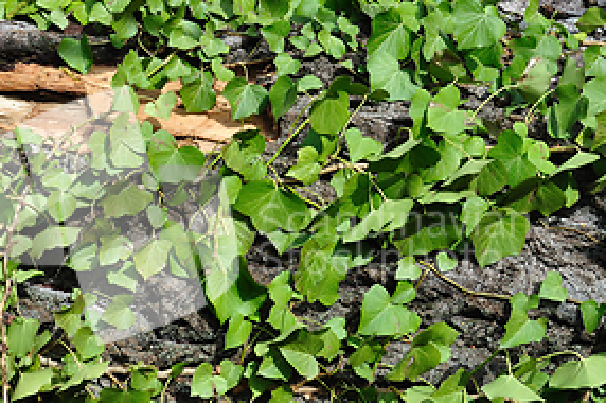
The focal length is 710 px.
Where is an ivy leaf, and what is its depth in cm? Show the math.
Pixel: (272, 206)
Edge pixels: (238, 194), (306, 221)
Apparent span = sqrt((306 - 238)^2 + (221 - 194)^2) = 73 px
Real span ≈ 6.4 cm
Depth = focal length * real span / apparent span = 710 * 6.4 / 73 = 62.2 cm
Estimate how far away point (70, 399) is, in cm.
62.9
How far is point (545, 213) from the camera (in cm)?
62.9
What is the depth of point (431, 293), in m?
0.63
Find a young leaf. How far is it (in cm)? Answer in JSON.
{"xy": [587, 372], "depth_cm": 57.2}
